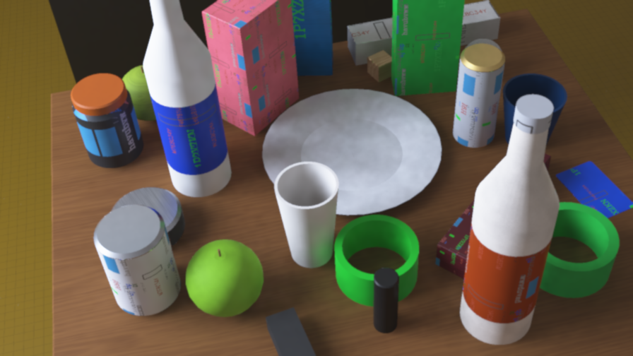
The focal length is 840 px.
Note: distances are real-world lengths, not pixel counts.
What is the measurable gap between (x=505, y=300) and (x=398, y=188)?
0.244m

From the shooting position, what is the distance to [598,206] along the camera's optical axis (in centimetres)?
100.3

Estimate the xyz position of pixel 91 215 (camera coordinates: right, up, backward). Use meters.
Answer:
(-0.278, -0.047, -1.033)

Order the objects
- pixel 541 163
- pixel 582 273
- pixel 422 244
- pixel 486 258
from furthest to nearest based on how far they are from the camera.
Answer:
pixel 422 244 → pixel 582 273 → pixel 486 258 → pixel 541 163

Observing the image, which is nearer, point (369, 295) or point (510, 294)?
point (510, 294)

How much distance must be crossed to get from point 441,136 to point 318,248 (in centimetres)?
26.8

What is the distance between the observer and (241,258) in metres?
0.883

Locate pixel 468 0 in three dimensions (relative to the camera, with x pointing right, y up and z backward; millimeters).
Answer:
(472, 553, -2604)

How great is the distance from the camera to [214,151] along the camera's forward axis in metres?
1.004

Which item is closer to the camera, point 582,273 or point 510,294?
point 510,294

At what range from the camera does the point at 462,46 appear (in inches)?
48.30

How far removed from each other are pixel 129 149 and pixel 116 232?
0.227 m

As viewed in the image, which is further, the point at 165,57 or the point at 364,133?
the point at 364,133

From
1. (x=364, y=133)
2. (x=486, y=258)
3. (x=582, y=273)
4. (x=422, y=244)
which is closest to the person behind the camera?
(x=486, y=258)

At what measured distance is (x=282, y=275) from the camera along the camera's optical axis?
3.138 feet

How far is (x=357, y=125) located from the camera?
1.116 meters

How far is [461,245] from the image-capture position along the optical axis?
92.6cm

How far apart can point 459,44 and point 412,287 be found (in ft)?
1.151

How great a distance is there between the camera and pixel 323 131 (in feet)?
3.648

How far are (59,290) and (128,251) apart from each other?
0.158 metres

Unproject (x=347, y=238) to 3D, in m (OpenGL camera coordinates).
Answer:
(0.035, -0.068, -0.941)

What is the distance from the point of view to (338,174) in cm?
105.6

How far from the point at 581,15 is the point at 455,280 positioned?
1815 mm
